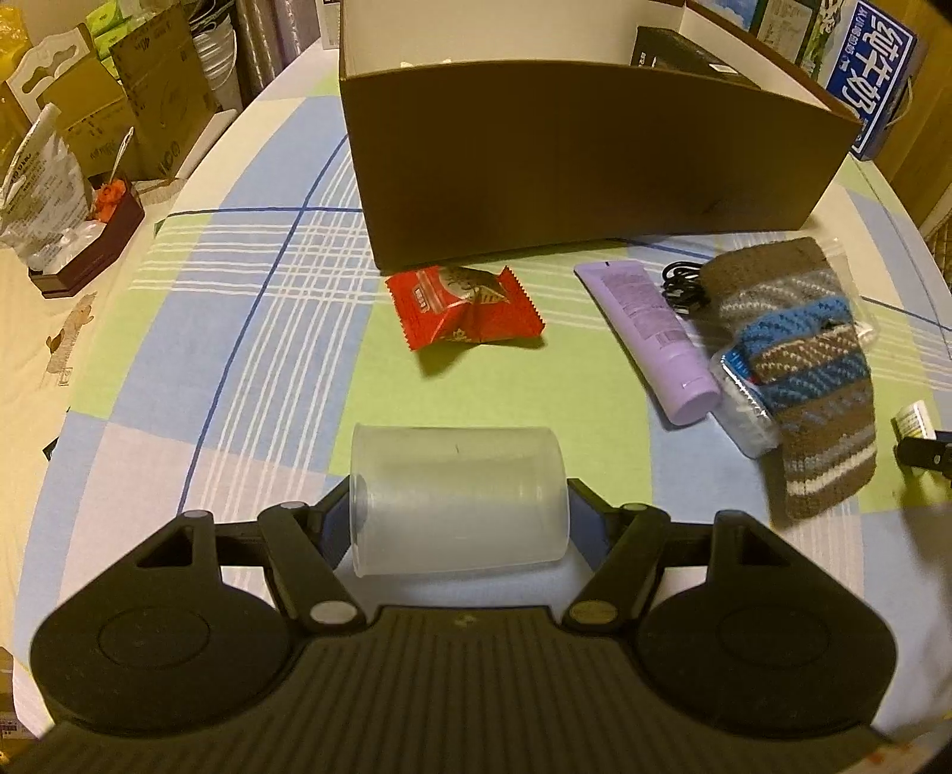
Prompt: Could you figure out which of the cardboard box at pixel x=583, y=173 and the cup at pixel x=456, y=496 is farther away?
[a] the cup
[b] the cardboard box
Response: b

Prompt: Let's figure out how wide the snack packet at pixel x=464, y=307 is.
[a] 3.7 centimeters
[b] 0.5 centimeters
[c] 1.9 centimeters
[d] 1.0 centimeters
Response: a

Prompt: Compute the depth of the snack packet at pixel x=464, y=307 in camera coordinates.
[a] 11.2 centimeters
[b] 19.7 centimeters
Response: b

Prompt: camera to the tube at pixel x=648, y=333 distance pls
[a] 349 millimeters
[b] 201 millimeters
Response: b

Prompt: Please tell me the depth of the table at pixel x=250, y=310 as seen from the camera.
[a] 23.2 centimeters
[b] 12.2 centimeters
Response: a

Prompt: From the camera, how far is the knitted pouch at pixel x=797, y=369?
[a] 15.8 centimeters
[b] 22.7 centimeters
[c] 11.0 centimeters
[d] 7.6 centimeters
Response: a

